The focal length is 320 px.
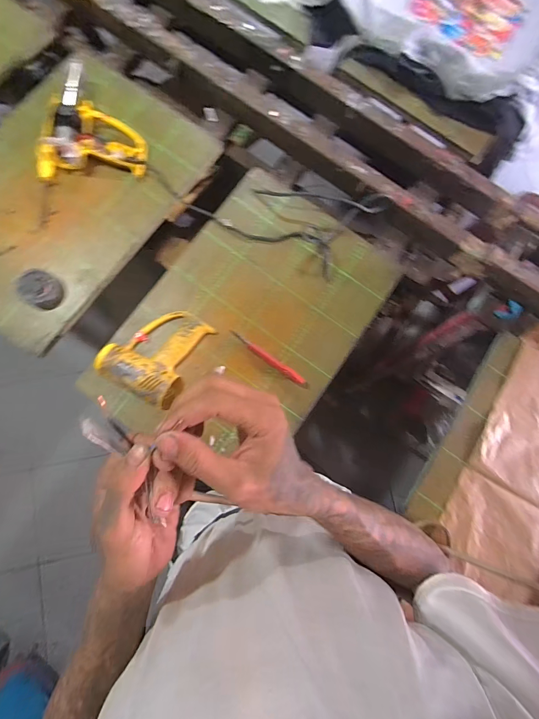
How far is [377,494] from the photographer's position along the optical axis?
1.395 metres

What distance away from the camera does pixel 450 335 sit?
0.826 m

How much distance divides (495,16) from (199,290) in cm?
103.2

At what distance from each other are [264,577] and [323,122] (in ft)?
3.026

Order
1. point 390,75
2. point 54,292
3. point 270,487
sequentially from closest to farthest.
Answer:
point 270,487, point 54,292, point 390,75

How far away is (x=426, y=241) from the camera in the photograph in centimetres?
75.1

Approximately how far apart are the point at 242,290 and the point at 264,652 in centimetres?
55.4

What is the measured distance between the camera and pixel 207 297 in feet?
2.134

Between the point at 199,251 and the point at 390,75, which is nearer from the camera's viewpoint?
the point at 199,251

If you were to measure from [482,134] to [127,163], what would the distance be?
2.607 feet

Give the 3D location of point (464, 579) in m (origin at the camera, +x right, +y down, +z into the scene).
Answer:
(0.181, 0.204, 0.294)

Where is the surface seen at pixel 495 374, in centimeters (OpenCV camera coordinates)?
(48.0, 3.1, 67.2)

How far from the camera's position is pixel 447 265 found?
732 millimetres

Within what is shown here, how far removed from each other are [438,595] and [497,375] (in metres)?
0.536

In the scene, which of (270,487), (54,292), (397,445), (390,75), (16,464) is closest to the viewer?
(270,487)

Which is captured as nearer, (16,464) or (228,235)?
(228,235)

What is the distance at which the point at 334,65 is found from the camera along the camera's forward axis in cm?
79.8

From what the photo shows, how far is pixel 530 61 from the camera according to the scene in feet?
2.703

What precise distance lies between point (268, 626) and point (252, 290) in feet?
1.760

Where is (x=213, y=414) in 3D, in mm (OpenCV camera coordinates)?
(-39, 38, 222)

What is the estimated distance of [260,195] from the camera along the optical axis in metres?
0.689

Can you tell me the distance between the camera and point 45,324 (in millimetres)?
623

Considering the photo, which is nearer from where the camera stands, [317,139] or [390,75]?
[317,139]
